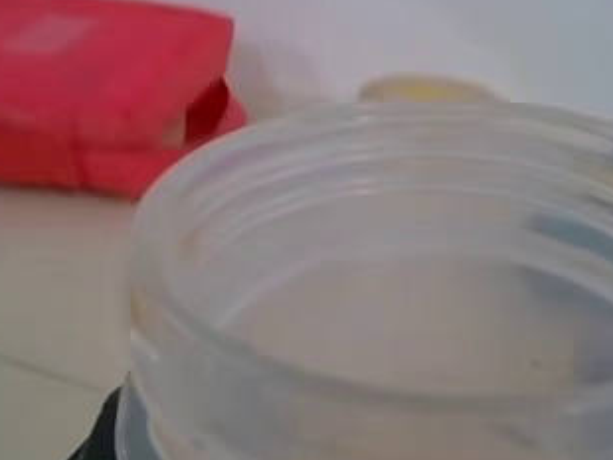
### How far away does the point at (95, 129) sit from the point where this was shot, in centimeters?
Approximately 51.4 cm.

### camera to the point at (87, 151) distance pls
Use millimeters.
About 521 mm.

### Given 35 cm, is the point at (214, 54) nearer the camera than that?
No.

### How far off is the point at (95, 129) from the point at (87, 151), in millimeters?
Best guess: 16 mm.

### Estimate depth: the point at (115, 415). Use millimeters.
Roughly 71 mm from the viewpoint.

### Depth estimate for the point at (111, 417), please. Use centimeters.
Maybe 7.2 cm.

